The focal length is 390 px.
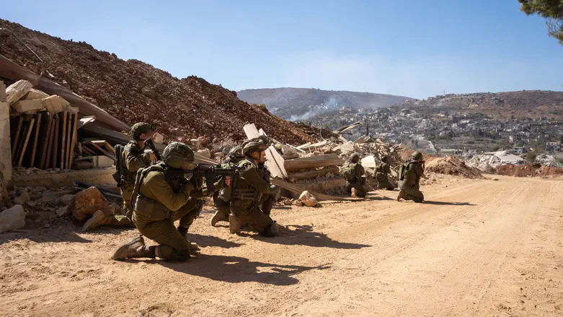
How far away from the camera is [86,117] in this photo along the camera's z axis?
11.5m

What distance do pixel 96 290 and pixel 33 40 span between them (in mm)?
16833

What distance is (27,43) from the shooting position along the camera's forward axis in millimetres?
16562

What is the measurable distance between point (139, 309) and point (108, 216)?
3.54 meters

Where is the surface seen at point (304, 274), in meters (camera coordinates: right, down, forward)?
(0.30, 1.49, 5.08)

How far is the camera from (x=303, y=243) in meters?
6.69

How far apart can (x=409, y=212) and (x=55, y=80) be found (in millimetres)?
12849

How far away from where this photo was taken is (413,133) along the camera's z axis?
75.8 meters

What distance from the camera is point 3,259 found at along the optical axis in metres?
5.06

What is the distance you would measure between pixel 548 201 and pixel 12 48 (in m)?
19.5

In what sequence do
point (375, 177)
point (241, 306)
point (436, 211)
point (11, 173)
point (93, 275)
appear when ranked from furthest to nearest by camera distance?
point (375, 177)
point (436, 211)
point (11, 173)
point (93, 275)
point (241, 306)

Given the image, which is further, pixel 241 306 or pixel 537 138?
pixel 537 138

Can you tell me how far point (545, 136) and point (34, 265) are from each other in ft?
255

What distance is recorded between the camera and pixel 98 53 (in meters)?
20.4

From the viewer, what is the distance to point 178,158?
5242 mm

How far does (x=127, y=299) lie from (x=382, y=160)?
14.1m

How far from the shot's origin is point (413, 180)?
12.0 metres

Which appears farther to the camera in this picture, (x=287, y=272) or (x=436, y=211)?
(x=436, y=211)

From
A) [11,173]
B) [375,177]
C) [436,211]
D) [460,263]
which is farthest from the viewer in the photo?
[375,177]

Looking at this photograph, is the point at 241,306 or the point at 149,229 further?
the point at 149,229

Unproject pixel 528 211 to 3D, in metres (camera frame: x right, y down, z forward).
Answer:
(6.60, 1.42, 10.52)

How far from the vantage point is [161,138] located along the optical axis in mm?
12594

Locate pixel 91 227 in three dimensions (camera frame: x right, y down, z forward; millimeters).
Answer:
(-3241, 1178, 6715)
